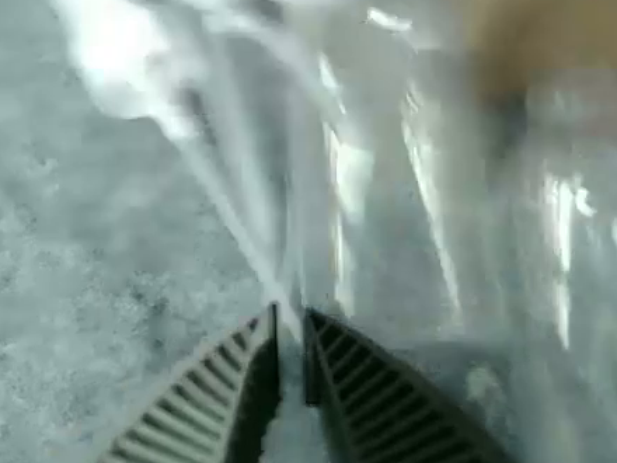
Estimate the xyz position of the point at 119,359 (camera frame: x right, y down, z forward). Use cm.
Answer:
(-4.7, 3.2, 16.1)

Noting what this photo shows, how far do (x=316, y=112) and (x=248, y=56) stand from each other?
0.03m

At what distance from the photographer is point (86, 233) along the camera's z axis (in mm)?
174

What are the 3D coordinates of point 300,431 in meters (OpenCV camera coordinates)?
(-0.002, 0.048, 0.150)

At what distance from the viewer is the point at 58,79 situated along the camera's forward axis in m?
0.19

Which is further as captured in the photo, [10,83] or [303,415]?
[10,83]

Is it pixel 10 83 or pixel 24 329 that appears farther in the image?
pixel 10 83

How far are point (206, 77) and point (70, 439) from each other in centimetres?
9.8

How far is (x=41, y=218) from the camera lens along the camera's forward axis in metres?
0.18

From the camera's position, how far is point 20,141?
0.609ft

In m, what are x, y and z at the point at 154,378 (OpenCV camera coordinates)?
(-0.038, 0.036, 0.159)

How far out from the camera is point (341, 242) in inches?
6.10

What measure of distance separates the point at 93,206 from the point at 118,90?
0.109 feet

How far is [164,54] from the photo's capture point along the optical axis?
0.18 m

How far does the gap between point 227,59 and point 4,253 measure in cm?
7.9

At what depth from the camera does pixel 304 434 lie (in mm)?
150

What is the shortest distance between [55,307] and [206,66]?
7.5 centimetres

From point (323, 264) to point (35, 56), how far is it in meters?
0.11

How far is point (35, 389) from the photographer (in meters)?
0.16

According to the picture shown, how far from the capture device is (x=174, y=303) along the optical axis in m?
0.16
